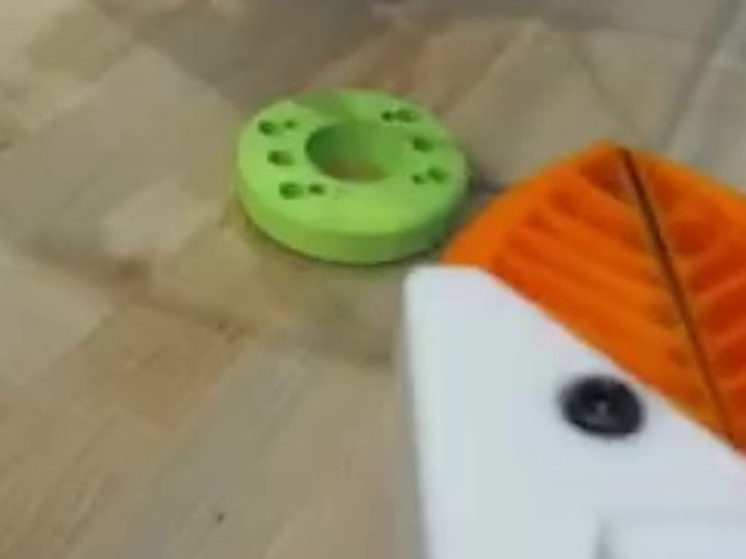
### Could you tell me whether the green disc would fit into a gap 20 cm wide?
yes

